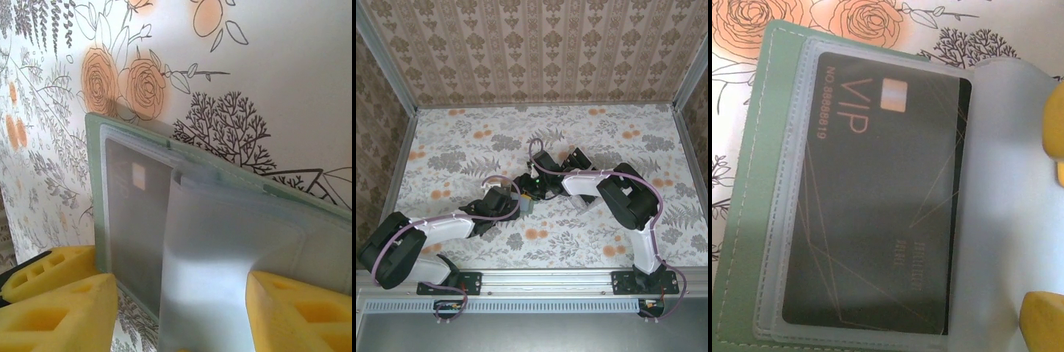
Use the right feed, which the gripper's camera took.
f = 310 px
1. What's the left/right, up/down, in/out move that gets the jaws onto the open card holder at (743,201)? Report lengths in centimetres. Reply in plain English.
To get to the open card holder at (743,201): 3.7 centimetres to the left, 2.9 centimetres up and 1.3 centimetres forward.
